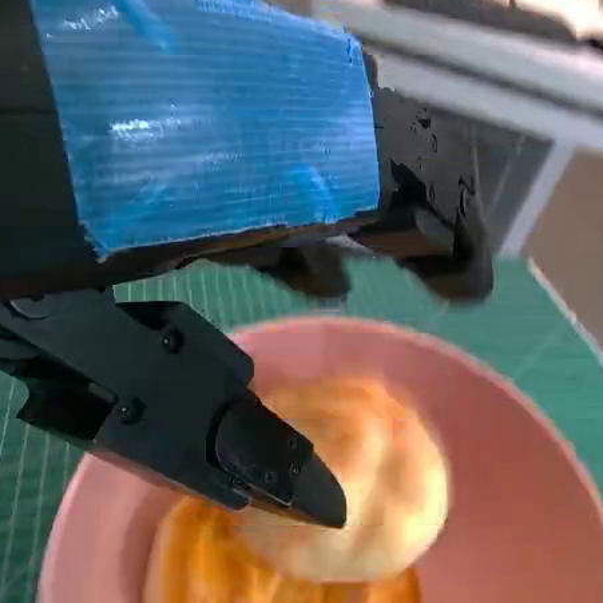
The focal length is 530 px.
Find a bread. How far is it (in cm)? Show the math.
Location: (373, 440)
Edge pixels: (332, 581), (366, 380)
Size in the image = sqrt((366 - 332)^2 + (581 - 380)^2) = 204 px
Actual size ≈ 7.1 cm
Distance from the camera = focal length * actual size / size in the image = 530 * 7.1 / 204 = 18.4 cm
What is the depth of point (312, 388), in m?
0.20
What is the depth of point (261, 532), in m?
0.17
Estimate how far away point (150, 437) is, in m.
0.08
